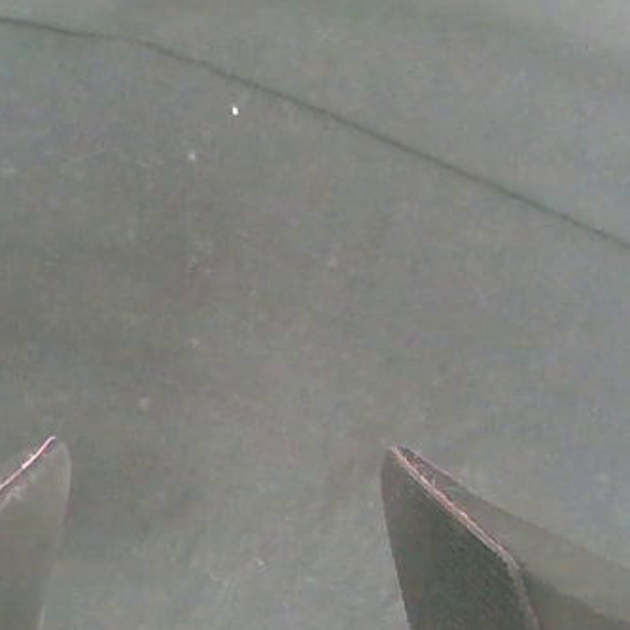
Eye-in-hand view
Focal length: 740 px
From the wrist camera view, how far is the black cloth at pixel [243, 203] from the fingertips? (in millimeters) 86 mm in a straight line.
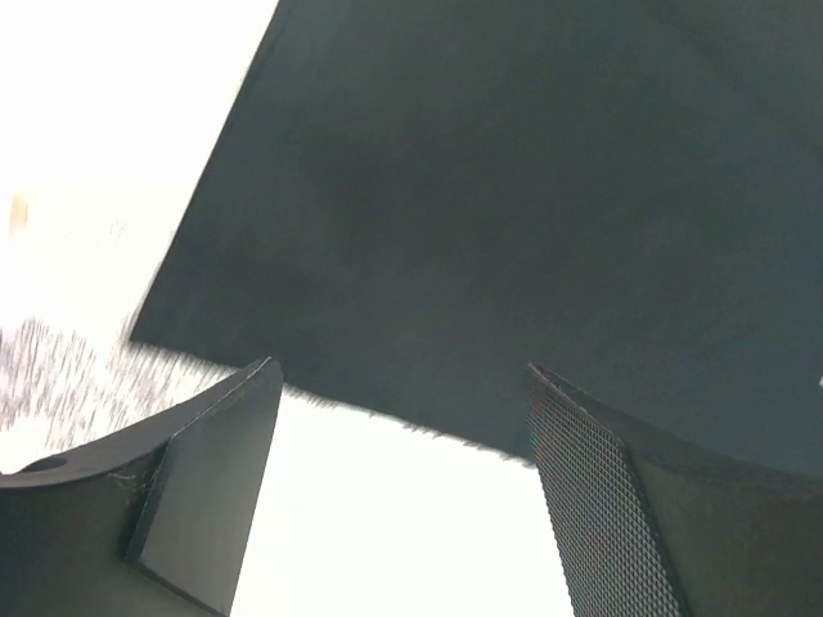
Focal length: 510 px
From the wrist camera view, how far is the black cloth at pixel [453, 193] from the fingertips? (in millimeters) 123 mm in a straight line.
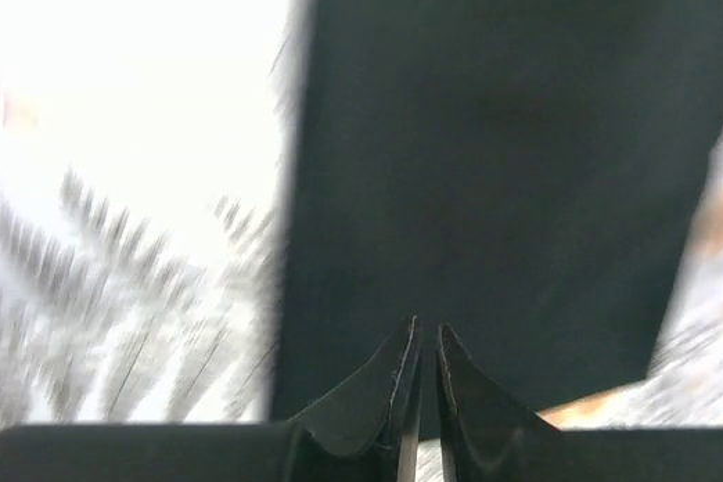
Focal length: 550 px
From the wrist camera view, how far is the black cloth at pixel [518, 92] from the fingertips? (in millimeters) 122 mm in a straight line.
